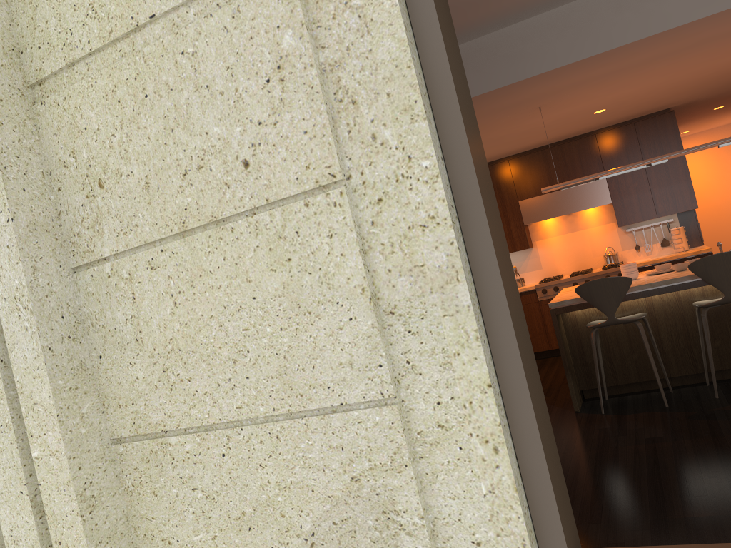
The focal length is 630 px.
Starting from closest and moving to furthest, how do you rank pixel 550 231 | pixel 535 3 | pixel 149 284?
pixel 149 284
pixel 535 3
pixel 550 231

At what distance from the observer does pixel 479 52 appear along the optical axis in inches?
185

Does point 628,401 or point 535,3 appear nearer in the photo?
point 535,3

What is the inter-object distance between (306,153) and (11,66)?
1.05 meters

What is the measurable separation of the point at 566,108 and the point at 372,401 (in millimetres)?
5196

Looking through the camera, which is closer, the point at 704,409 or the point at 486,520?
the point at 486,520

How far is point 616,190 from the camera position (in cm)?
766

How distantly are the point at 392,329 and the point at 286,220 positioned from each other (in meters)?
0.38

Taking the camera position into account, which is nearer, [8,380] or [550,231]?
[8,380]

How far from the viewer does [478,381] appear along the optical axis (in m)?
1.44

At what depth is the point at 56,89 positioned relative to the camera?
75.2 inches

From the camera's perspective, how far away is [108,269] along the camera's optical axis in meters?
1.87

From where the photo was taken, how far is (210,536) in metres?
1.79

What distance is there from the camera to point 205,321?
5.67 ft

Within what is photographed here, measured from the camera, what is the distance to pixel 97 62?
1.83 meters

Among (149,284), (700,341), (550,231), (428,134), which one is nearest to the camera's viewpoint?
(428,134)

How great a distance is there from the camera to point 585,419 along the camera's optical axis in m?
4.89

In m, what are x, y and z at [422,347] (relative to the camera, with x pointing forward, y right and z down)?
(1.49, 0.13, 0.17)

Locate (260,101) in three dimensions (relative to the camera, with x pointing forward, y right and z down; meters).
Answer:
(1.59, -0.26, -0.43)

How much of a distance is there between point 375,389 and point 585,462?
2.96 m

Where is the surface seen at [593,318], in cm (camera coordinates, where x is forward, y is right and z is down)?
(533, 192, 38)

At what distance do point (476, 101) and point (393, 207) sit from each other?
145 inches

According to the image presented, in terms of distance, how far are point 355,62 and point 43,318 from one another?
3.76 feet
